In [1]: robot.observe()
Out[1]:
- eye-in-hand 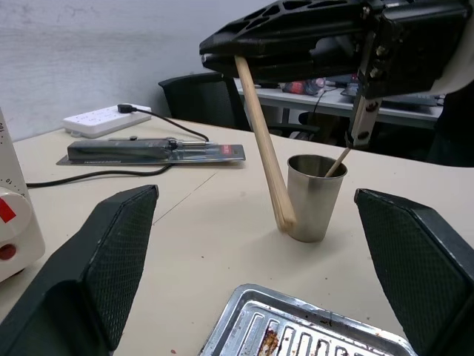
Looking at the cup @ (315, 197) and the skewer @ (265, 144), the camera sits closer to the skewer.
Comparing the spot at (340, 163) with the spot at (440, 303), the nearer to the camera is the spot at (440, 303).
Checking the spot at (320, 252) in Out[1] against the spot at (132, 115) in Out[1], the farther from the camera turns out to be the spot at (132, 115) in Out[1].
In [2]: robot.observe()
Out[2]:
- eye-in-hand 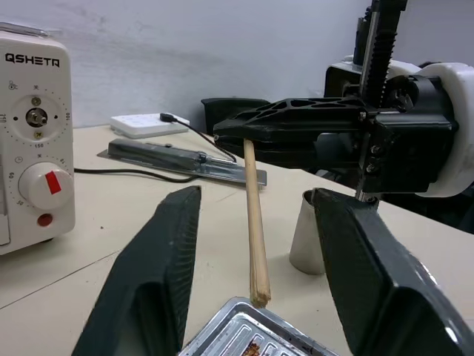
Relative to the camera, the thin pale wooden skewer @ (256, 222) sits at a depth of 10.2 centimetres.
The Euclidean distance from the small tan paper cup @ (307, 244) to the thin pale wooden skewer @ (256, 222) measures 24.6 centimetres.
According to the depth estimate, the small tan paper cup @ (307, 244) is 33.0 centimetres from the camera.
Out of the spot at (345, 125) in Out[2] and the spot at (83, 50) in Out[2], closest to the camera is the spot at (345, 125) in Out[2].
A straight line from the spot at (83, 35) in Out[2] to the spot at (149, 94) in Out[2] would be 21.7 centimetres long.
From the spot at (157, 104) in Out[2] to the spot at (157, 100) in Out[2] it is 1.1 centimetres.
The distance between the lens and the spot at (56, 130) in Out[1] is 67.4 centimetres.
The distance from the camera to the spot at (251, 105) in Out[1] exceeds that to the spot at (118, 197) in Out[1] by 4.2 centimetres.
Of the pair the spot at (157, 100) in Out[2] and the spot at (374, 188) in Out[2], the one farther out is the spot at (157, 100) in Out[2].
